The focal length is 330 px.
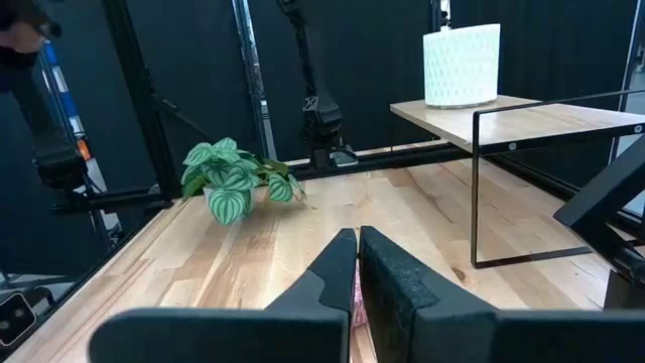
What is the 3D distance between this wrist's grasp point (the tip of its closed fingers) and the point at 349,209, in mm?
475

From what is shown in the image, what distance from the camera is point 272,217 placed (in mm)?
595

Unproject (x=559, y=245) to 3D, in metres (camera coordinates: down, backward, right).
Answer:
(0.076, -0.397, 0.289)

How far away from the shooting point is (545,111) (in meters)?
0.437

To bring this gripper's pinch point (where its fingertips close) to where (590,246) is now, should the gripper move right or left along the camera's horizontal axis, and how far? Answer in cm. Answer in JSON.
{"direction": "right", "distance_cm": 15.6}

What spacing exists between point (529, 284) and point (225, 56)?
1.445 meters

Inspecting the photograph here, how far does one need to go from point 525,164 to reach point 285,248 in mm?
489

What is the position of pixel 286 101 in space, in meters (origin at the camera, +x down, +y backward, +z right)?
(-0.377, -1.496, -0.174)

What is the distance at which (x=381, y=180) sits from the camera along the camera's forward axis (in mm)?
693

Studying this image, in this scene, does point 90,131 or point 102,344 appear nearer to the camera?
point 102,344

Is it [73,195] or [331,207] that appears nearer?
[331,207]

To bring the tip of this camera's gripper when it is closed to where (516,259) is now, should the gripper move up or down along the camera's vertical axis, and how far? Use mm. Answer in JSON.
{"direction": "down", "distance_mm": 71}

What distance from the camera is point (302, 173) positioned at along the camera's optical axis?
2.506ft

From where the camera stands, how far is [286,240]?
506mm

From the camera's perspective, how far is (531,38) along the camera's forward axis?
1434 mm

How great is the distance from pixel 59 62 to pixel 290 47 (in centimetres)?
101.2

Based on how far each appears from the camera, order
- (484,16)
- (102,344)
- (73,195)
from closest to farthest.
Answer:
(102,344), (73,195), (484,16)

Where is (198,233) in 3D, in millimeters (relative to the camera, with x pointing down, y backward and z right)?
(87, -568, -221)

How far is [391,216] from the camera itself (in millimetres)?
531

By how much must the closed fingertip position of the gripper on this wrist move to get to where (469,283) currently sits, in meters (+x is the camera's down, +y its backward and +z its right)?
(0.091, -0.246, 0.148)

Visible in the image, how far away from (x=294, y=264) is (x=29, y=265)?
2.380 meters

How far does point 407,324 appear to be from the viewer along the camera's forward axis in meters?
0.061

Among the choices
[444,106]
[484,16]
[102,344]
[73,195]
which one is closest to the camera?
[102,344]

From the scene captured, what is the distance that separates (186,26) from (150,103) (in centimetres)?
89.5

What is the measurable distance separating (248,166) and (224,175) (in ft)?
0.159

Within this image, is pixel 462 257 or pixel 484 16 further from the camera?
pixel 484 16

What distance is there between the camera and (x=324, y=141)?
72.5 centimetres
